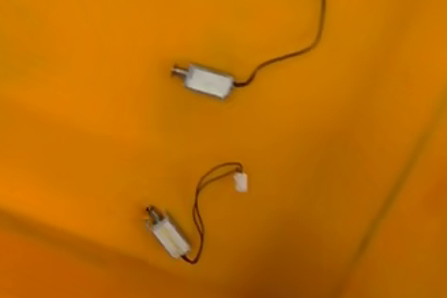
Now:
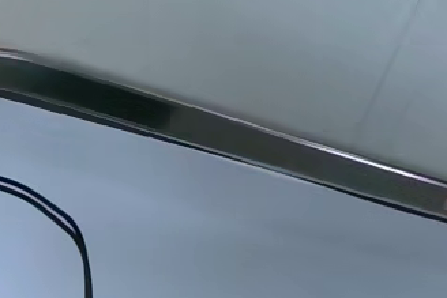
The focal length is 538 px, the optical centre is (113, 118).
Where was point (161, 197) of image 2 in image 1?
out of view
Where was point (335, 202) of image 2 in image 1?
out of view
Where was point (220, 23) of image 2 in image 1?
out of view
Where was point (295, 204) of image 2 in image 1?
out of view
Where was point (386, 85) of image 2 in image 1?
out of view
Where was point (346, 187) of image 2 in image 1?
out of view
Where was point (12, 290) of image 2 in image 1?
out of view
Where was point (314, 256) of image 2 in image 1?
out of view
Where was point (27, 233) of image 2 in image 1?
out of view
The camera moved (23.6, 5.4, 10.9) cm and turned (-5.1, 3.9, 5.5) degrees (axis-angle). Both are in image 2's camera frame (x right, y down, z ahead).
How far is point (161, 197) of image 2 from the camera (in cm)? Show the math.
Match in image 1: out of view, so can't triangulate
Estimated depth ~ 20.7 cm
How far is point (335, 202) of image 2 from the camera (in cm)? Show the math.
Match in image 1: out of view, so can't triangulate
Estimated depth ~ 21.4 cm
